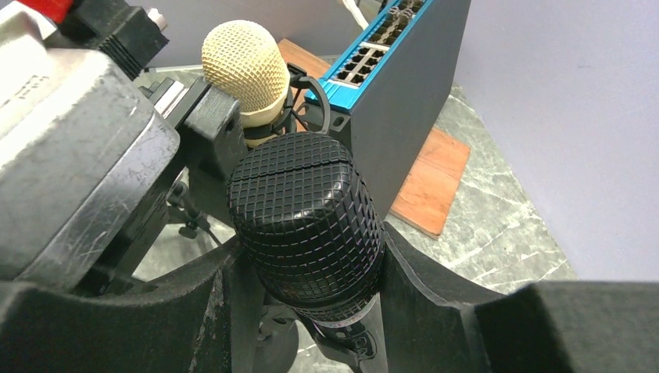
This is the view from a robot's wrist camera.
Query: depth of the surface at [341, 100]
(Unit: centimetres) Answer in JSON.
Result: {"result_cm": 26.6}
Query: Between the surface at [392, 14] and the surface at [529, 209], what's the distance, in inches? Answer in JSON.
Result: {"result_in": 19.9}
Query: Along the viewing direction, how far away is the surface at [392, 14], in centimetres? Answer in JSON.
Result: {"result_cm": 34.2}
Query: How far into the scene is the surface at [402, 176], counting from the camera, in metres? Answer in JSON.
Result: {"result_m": 0.545}
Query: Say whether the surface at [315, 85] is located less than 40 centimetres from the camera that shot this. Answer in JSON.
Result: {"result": true}
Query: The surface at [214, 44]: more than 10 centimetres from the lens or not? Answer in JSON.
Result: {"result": true}
